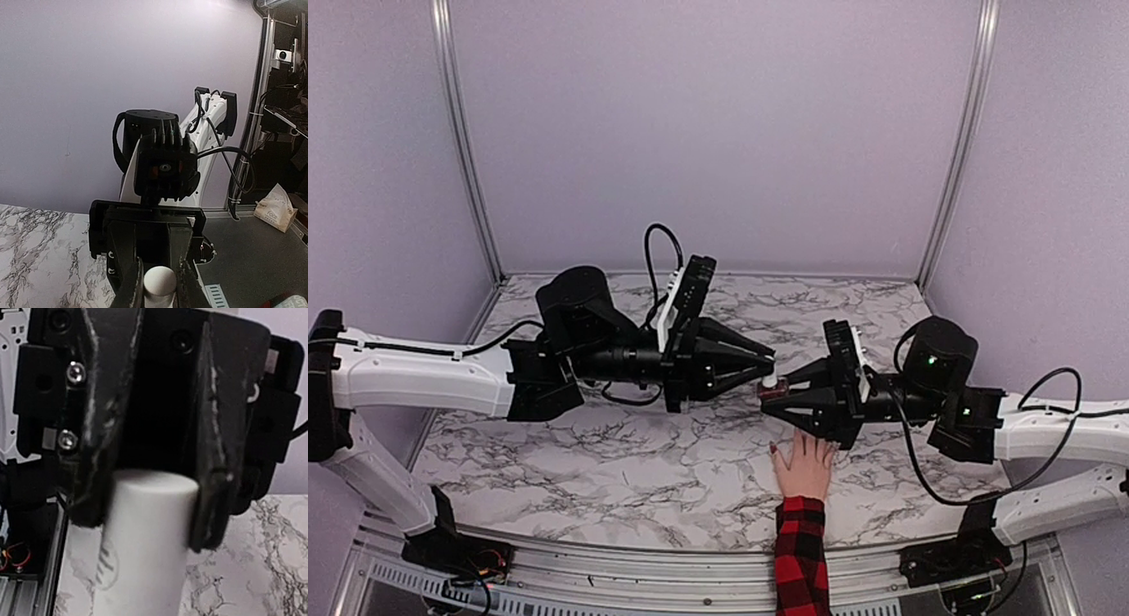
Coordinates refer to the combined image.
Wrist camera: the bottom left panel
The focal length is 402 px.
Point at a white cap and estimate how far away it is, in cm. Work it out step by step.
Position in the image: (142, 553)
Endpoints: (99, 555), (185, 568)
Size in pixels = √((185 - 99)² + (568 - 555)²) = 87 px
Real size ≈ 1.5 cm
Distance from the camera = focal length · real size / size in pixels = 402 · 1.5 / 87 = 6.9 cm
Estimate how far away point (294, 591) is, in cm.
50.8
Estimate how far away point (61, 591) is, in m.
0.51
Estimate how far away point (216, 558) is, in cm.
58.1
